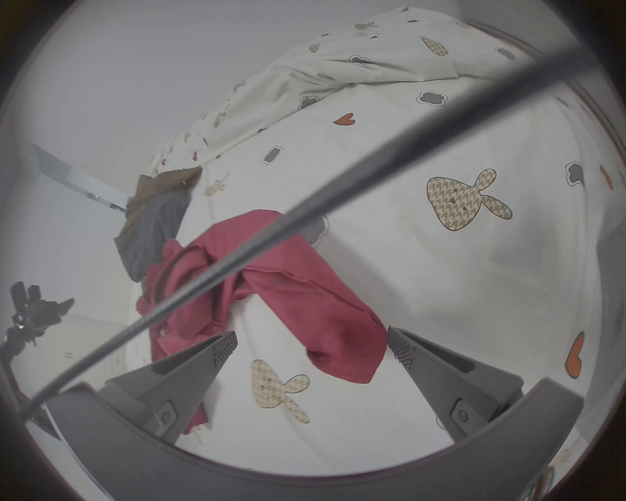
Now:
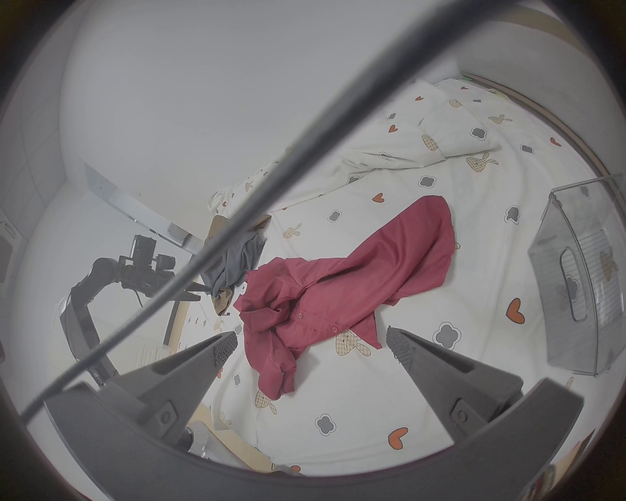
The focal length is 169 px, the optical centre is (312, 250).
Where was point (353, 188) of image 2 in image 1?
[307, 113]
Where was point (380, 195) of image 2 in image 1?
[349, 115]
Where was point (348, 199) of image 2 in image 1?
[296, 128]
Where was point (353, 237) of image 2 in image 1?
[294, 186]
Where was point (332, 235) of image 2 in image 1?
[263, 185]
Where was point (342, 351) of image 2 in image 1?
[265, 401]
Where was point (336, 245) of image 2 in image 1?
[265, 200]
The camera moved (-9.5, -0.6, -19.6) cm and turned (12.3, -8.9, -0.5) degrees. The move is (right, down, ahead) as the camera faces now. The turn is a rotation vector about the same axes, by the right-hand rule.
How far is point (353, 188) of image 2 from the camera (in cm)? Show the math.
Match in image 1: (307, 113)
Lens distortion: too large to triangulate
Estimated depth ~ 53.1 cm
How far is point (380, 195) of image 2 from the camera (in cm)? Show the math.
Match in image 1: (349, 115)
Lens distortion: too large to triangulate
Estimated depth ~ 44.4 cm
